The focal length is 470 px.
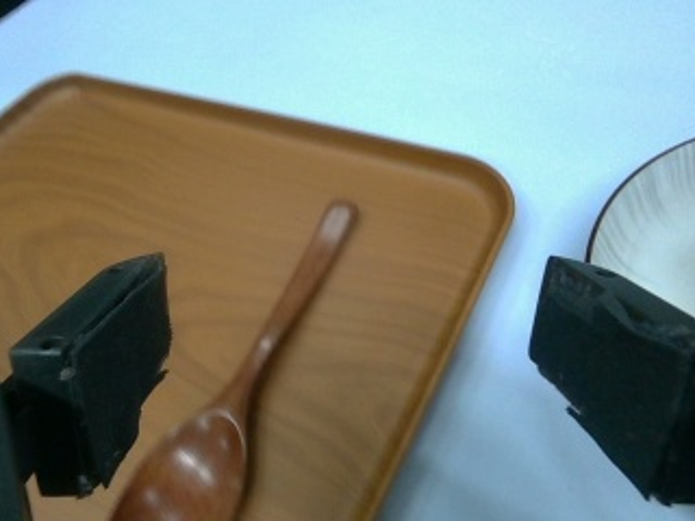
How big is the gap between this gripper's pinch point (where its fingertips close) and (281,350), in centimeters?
10.1

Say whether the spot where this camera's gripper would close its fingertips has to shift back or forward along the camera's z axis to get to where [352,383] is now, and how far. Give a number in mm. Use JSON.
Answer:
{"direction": "forward", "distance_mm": 78}

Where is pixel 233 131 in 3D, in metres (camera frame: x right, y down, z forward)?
(-0.074, -0.084, 0.300)

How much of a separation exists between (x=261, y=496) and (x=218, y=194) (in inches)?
6.48

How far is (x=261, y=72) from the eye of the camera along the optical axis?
342mm

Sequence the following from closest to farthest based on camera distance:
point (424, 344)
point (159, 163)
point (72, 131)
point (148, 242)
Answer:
point (424, 344)
point (148, 242)
point (159, 163)
point (72, 131)

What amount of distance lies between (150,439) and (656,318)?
0.598 feet

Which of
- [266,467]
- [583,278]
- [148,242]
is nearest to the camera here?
[583,278]

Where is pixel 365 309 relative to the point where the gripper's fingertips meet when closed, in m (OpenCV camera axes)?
(0.010, 0.015, 0.098)

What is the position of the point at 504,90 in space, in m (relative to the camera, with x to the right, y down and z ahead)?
(0.093, -0.101, 0.289)

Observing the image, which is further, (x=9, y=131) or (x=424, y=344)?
(x=9, y=131)

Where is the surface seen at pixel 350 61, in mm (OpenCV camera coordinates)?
(2, -140, 333)

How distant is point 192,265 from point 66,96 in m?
0.24

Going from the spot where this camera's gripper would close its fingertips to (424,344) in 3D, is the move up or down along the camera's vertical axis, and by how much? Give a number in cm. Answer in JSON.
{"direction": "down", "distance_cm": 2.8}

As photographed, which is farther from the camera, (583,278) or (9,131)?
(9,131)

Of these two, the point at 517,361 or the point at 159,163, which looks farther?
the point at 159,163

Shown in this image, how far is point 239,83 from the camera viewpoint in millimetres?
338

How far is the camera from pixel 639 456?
0.241ft

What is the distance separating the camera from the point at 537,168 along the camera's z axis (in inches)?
9.77

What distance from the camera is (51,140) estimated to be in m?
0.33

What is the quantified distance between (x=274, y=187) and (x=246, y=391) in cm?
11.9

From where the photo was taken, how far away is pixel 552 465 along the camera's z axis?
6.55 inches

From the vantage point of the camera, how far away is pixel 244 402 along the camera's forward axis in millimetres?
192

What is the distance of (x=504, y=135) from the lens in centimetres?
26.6

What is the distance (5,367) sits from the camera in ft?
0.72

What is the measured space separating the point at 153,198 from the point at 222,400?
14.2 centimetres

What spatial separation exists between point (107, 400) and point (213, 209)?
0.20 m
